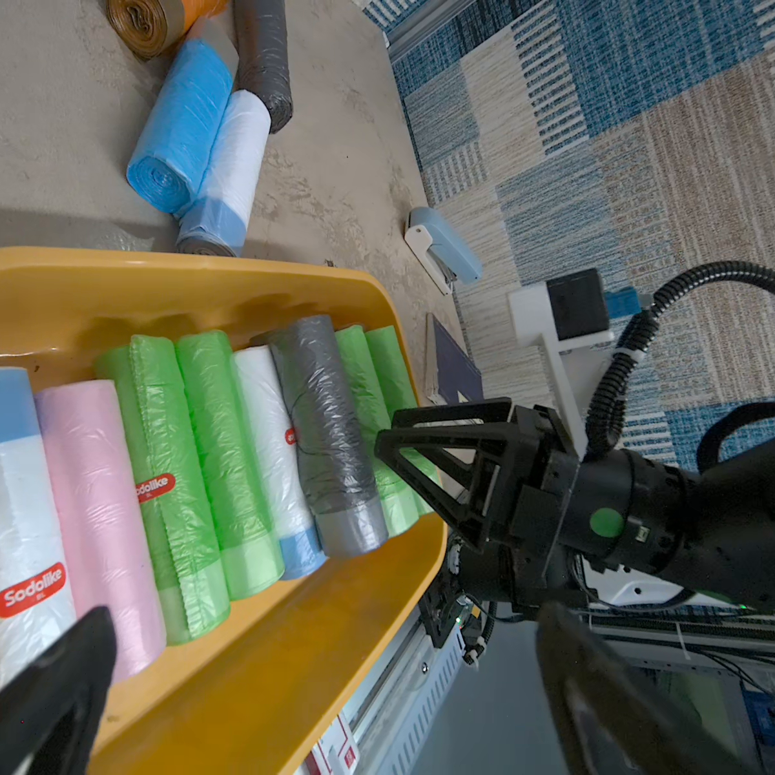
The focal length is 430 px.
Compare the green roll at pixel [144, 372] with the white roll at pixel [261, 383]: which one is closer to the camera?
1) the green roll 2) the white roll
-> 1) the green roll
Could a parallel gripper set to 10 centimeters close around the grey plastic roll at pixel [334, 464]?
1) Yes 2) No
-> 1) Yes
